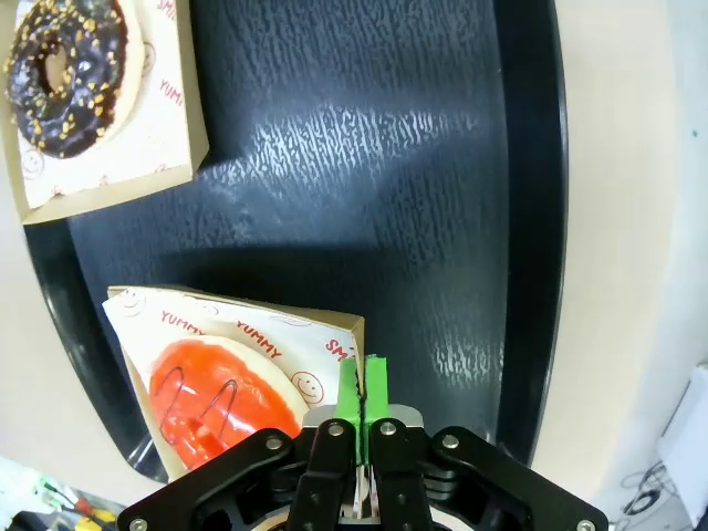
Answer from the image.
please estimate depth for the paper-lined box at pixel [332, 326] 5.7 inches
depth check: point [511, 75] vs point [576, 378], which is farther point [576, 378]
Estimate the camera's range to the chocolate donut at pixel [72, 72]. 5.1 inches
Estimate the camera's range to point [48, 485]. 22.8 inches
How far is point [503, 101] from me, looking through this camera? 6.1 inches
